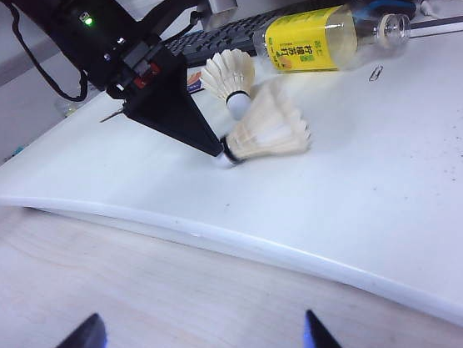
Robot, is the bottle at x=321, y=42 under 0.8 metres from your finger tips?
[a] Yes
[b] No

a

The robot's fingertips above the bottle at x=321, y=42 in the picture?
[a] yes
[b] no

b

